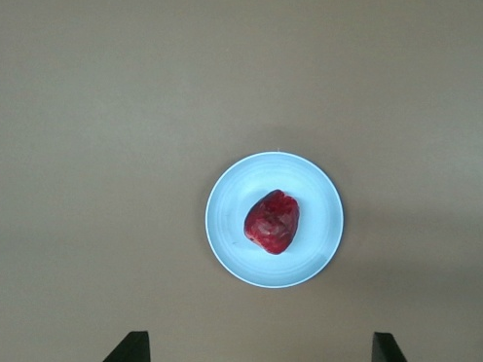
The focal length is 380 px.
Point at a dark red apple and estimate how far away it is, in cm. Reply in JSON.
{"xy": [272, 222], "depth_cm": 46.2}
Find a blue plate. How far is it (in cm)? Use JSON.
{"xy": [263, 173], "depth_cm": 55.3}
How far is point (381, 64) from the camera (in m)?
0.545
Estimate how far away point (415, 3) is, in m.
0.535
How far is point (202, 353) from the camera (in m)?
0.596
